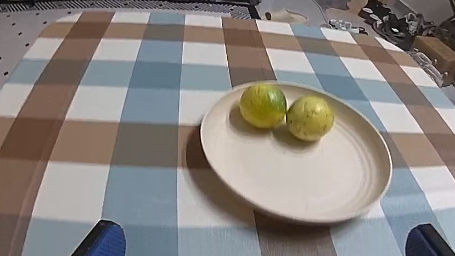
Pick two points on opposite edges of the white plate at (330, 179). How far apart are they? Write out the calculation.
Actual span ~ 20.3 cm
Edges: (201, 123), (389, 182)
Span in the image = sqrt((389 - 201)**2 + (182 - 123)**2) = 197 px
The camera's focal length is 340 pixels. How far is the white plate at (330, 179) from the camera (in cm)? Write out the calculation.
Depth = focal length * actual span / span in the image = 340 * 20.3 / 197 = 35.0 cm
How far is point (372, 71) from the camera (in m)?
0.569
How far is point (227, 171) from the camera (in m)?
0.324
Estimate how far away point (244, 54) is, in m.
0.525
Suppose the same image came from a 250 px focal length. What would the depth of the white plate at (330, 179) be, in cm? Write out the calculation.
Depth = focal length * actual span / span in the image = 250 * 20.3 / 197 = 25.8 cm
